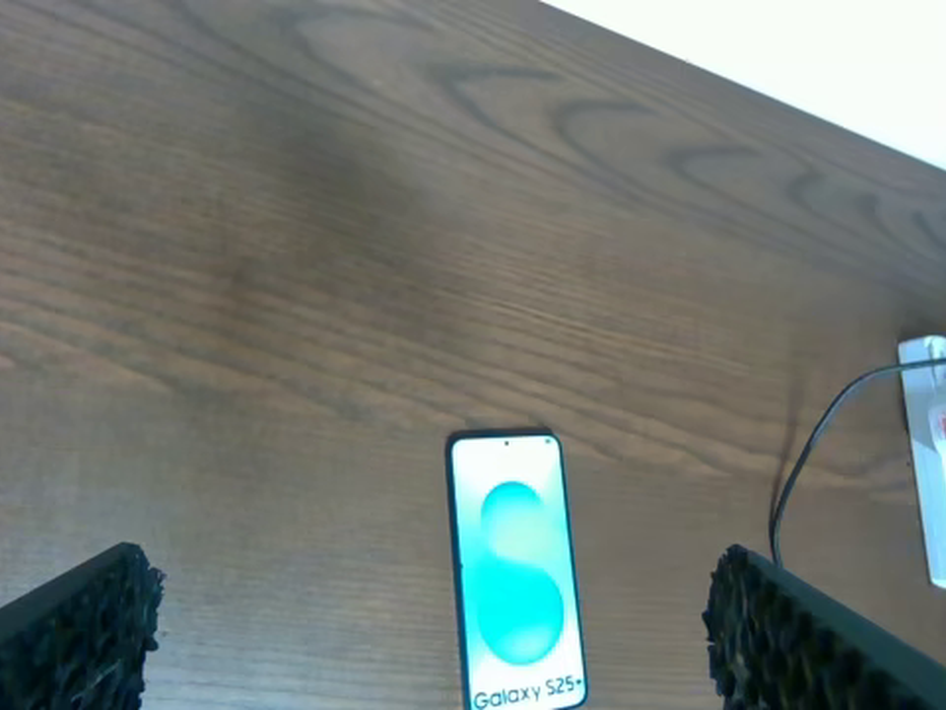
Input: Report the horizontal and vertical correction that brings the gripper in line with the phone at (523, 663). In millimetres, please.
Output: Jog 48 mm right and 241 mm down.
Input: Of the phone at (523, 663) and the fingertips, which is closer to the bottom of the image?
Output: The phone at (523, 663) is closer to the bottom edge than the fingertips.
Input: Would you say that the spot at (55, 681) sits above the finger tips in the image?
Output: No.
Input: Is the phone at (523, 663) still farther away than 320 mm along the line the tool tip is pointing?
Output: no
